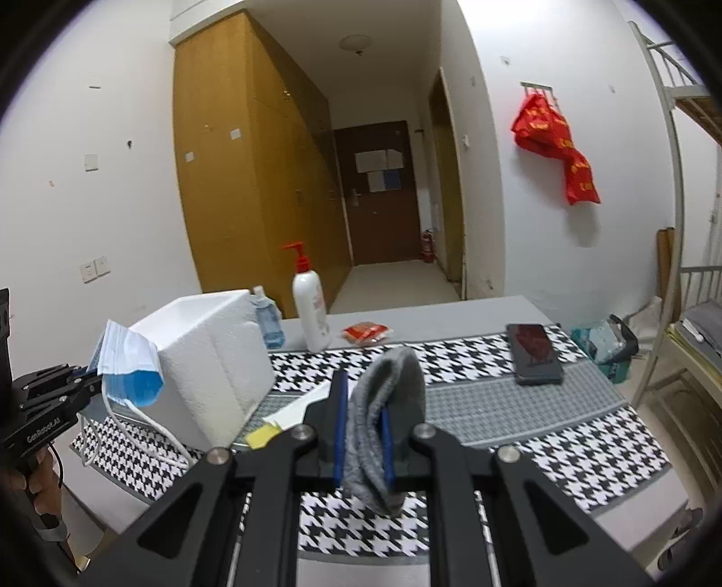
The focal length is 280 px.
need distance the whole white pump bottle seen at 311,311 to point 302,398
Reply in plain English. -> The estimated distance from point 302,398 to the whole white pump bottle seen at 311,311 is 16.4 cm.
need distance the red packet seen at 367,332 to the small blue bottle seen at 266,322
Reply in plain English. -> The estimated distance from the small blue bottle seen at 266,322 to the red packet seen at 367,332 is 20.0 cm.
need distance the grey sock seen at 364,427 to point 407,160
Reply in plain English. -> The estimated distance from point 407,160 to the grey sock seen at 364,427 is 398.0 cm.
